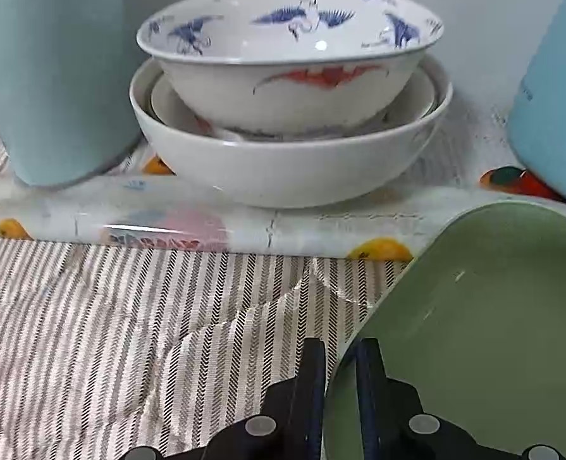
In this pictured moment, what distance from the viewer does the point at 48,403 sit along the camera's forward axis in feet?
0.561

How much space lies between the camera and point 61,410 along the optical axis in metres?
0.169

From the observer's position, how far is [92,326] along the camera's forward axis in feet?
0.654

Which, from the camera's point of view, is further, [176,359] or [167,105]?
[167,105]

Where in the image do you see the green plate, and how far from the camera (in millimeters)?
(516, 350), 128 millimeters

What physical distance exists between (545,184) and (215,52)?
0.270 metres

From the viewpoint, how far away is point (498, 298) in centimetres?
13.8

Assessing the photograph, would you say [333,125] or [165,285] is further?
[165,285]

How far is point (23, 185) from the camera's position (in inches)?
10.33

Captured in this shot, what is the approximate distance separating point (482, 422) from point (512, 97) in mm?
327

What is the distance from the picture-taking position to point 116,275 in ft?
0.718

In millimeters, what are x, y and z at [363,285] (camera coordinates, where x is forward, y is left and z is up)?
(209, -44, -31)

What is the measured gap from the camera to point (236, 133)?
0.191 m

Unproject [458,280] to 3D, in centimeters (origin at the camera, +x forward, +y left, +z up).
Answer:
(14.1, -6.9, -2.0)

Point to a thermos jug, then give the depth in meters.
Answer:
(42, 65), 0.198 meters

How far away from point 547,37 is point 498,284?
213 millimetres

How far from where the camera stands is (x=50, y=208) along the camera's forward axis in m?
0.227

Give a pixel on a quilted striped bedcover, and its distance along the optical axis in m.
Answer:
(61, 350), 0.190 m

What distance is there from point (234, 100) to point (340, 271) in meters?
0.108

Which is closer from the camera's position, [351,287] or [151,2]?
[351,287]
